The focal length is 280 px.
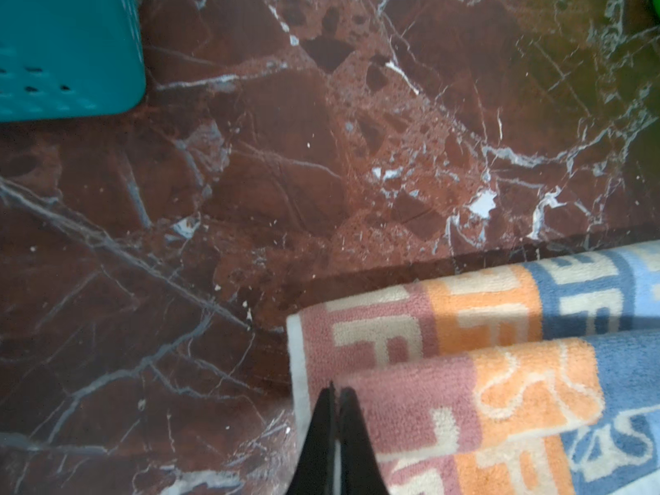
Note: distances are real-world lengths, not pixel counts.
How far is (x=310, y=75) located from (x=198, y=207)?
0.319 feet

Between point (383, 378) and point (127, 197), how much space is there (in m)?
0.144

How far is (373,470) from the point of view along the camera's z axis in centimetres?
6.1

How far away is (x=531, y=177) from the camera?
0.593ft

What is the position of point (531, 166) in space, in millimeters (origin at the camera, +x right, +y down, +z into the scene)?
(135, -51, 182)

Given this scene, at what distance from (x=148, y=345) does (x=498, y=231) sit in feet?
0.664

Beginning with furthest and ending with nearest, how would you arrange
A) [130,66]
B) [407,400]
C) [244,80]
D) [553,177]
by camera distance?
[553,177]
[244,80]
[130,66]
[407,400]

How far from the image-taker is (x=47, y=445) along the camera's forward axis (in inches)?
4.91

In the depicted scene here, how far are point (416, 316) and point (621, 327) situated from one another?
0.410 ft

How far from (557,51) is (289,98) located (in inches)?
7.93

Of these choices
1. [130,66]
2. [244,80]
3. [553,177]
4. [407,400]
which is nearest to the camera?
[407,400]

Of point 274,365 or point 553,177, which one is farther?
point 553,177

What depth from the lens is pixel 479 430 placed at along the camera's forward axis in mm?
106

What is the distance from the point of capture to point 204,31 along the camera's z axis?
0.160 m

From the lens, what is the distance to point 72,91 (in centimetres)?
11.7

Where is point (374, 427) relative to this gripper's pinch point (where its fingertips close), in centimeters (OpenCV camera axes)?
(1.4, 1.0, 0.6)

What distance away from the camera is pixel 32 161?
13.8 cm

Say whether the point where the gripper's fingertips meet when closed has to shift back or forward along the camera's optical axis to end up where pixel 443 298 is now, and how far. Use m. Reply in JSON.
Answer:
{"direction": "forward", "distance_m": 0.040}

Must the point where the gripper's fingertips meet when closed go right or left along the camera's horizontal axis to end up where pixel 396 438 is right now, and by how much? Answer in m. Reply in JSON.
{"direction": "right", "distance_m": 0.022}

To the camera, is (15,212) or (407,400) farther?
(15,212)

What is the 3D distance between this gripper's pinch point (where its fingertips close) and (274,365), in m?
0.057

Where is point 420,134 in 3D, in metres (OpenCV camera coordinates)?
(0.057, -0.066, 0.172)

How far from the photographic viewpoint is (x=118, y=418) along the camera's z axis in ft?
0.425

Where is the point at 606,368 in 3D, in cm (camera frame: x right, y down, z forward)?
(12.4, 5.1, 12.1)

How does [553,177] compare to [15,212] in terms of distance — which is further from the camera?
[553,177]

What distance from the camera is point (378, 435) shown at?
0.099 metres
